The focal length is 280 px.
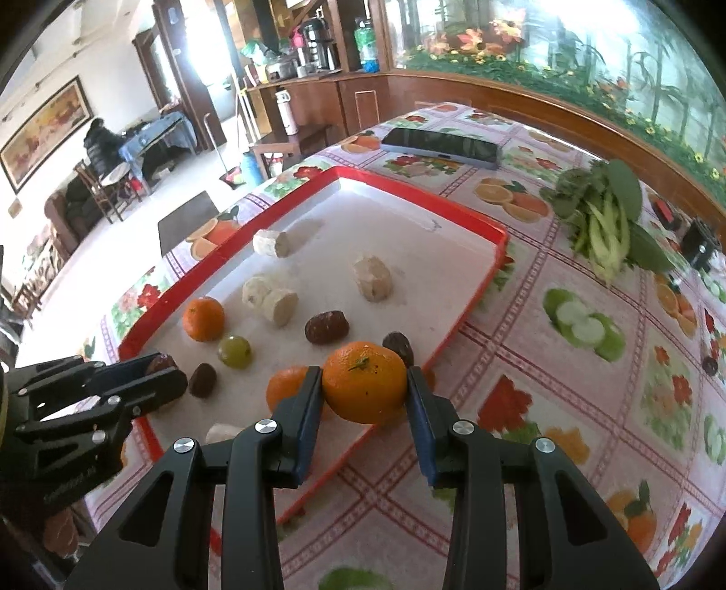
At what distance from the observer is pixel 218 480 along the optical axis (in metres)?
0.061

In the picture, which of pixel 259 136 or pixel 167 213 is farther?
pixel 167 213

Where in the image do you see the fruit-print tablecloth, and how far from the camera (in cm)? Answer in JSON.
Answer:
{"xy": [567, 390], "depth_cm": 14.3}

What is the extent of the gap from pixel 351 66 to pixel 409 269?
1422mm

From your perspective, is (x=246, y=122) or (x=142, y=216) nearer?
(x=246, y=122)

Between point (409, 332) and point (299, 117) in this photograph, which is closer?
point (409, 332)

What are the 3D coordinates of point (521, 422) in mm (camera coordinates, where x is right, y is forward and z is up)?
(99, 140, -74)

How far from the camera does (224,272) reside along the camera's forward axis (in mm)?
241

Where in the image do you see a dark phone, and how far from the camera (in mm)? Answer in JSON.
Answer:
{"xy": [440, 145], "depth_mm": 326}

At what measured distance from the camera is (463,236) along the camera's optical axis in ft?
0.738

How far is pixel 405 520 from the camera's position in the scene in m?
0.119

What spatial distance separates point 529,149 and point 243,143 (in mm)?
2090

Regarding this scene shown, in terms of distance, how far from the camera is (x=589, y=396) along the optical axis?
0.136 meters

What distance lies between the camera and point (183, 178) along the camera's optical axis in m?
2.409

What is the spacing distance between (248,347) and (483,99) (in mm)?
1209

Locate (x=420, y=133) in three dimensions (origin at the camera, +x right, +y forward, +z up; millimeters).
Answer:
(89, 353, 250)

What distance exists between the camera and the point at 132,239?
73.30 inches

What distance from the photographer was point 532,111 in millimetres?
725

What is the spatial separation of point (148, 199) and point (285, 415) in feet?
11.445
